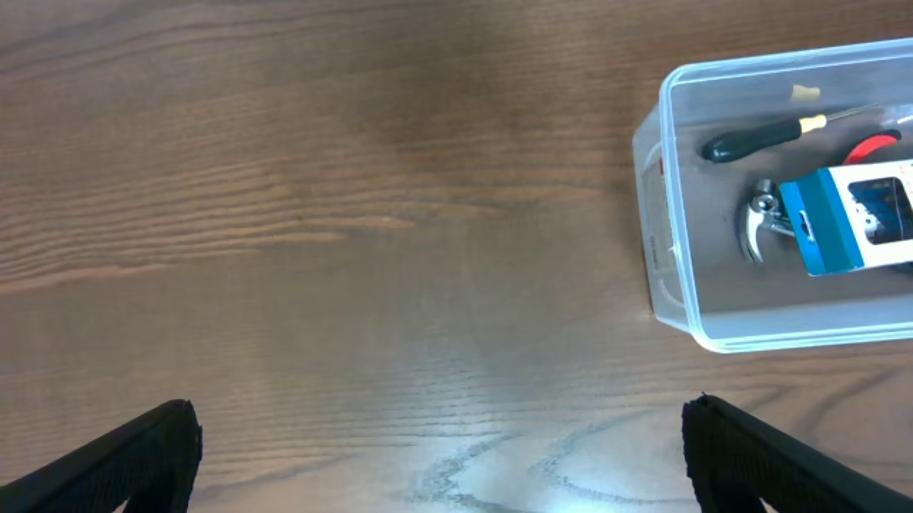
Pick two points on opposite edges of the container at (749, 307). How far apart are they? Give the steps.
Real size ≈ 18.7 cm
Edge pixels: (769, 55), (793, 347)
Size in the image = √((793 - 769)² + (347 - 55)²) = 293 px
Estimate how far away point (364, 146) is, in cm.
40.5
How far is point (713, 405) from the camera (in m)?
0.083
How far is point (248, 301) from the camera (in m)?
0.401
